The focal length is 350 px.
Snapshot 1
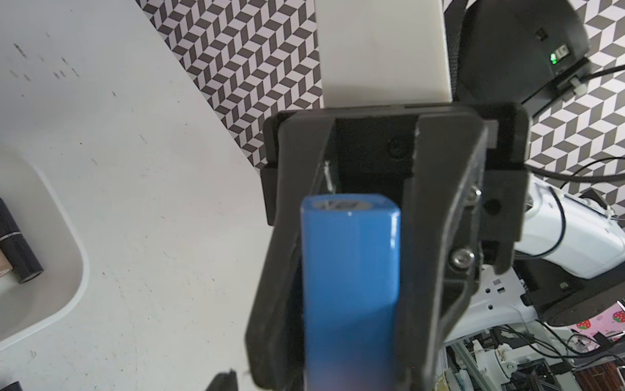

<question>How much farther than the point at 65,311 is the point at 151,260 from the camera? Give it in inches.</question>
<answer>6.4 inches.</answer>
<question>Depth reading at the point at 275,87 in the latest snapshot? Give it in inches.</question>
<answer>28.3 inches.</answer>
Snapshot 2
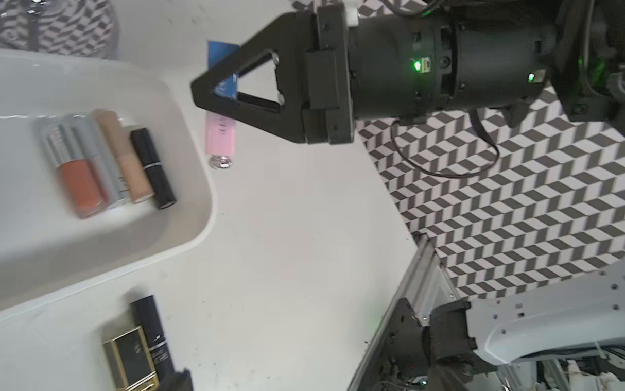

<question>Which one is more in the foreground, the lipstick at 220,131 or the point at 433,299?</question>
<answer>The lipstick at 220,131.</answer>
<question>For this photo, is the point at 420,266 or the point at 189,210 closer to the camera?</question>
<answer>The point at 189,210.</answer>
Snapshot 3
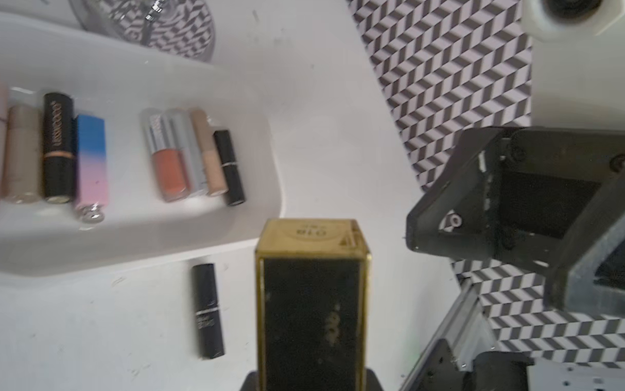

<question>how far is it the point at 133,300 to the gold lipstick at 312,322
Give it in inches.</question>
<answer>10.2 inches.</answer>
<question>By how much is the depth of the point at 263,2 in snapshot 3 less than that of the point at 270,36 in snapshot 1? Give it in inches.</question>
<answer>5.7 inches.</answer>
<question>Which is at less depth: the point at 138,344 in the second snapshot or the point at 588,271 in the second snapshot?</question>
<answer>The point at 138,344 in the second snapshot.</answer>
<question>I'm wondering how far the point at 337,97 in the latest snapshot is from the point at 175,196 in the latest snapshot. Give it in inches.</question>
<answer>15.0 inches.</answer>
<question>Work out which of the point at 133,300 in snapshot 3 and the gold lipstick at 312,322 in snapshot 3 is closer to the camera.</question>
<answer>The gold lipstick at 312,322 in snapshot 3.</answer>
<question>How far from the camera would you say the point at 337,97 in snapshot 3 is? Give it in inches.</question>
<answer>24.3 inches.</answer>
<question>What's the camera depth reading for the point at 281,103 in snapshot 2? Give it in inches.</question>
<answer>7.9 inches.</answer>
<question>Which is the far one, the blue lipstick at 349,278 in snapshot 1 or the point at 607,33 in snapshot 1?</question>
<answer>The point at 607,33 in snapshot 1.</answer>
